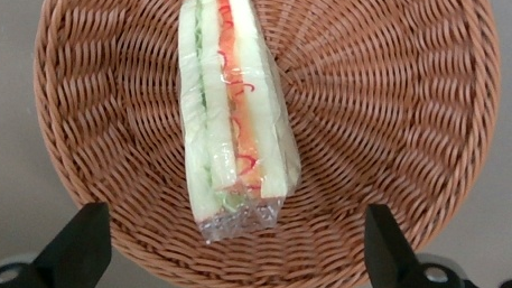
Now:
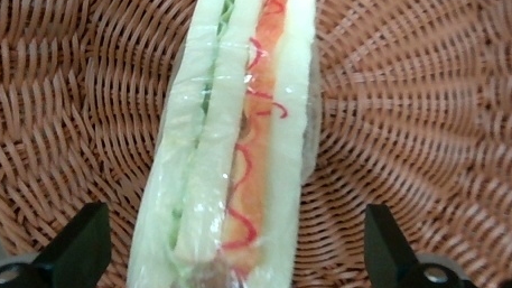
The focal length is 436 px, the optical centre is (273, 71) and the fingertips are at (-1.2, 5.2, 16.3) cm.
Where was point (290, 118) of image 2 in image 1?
[257, 89]
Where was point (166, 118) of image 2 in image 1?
[182, 118]
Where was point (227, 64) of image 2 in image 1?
[209, 72]
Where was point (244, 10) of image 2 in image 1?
[209, 35]
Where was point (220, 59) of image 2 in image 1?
[203, 72]
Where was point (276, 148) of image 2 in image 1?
[252, 109]
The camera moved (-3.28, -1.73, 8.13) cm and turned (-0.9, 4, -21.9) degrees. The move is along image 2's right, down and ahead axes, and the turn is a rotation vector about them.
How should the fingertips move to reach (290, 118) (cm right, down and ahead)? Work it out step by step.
Match in image 1: (257, 89)
Lens distortion: small
Corrected for the turn = (257, 89) rotated by (0.9, -4, 21.9) degrees = (223, 69)
Shift in x = 223 - 290 = -67 px
Pixels from centre = 223 - 273 = -50 px
Depth = (focal length * move right - pixels from centre * move ahead) / shift = (436 * (-3.28) - (-50) * 8.13) / (-67) = (-1430.08 - (-406.5)) / (-67) = -1023.58 / (-67) = 15.3 cm
Right of the camera = (x - centre x) * depth / focal length = (290 - 273) * 15.3 / 436 = 0.6 cm
Down from the camera = (y - centre y) * depth / focal length = (118 - 71) * 15.3 / 436 = 1.6 cm
From the fingertips = (right, down, depth) - fingertips = (0.6, 1.6, 15.3) - (-1.2, 5.2, 16.3) = (1.8, -3.6, -1.0) cm
Is that point where the fingertips would close? no
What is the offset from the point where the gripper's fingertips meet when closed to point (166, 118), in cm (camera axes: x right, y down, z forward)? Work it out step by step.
Match in image 1: (182, 118)
Lens distortion: small
Corrected for the turn = (182, 118) rotated by (0.9, -4, 21.9) degrees = (141, 68)
Shift in y = 68 - 118 = -50 px
Pixels from centre = 68 - 71 = -3 px
Depth = (focal length * move down - pixels from centre * move ahead) / shift = (436 * (-1.73) - (-3) * 8.13) / (-50) = (-754.28 - (-24.39)) / (-50) = -729.89 / (-50) = 14.6 cm
Right of the camera = (x - centre x) * depth / focal length = (166 - 273) * 14.6 / 436 = -3.6 cm
Down from the camera = (y - centre y) * depth / focal length = (118 - 71) * 14.6 / 436 = 1.6 cm
From the fingertips = (right, down, depth) - fingertips = (-3.6, 1.6, 14.6) - (-1.2, 5.2, 16.3) = (-2.4, -3.6, -1.7) cm
Is that point where the fingertips would close? no
